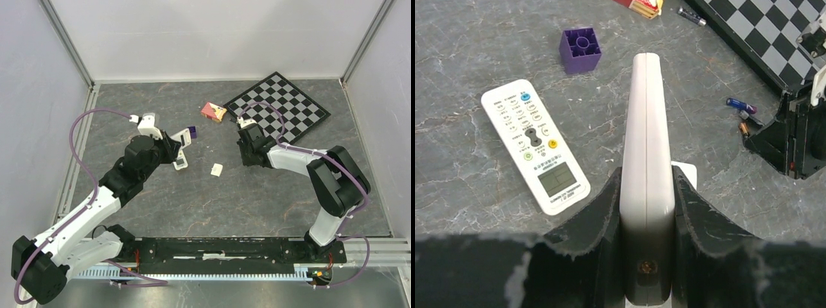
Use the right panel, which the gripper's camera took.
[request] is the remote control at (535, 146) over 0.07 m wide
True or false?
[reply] false
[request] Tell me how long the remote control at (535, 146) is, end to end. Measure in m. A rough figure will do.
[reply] 0.13 m
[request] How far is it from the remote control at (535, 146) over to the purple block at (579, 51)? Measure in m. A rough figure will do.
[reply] 0.11 m
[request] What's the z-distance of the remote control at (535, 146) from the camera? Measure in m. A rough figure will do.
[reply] 0.30 m
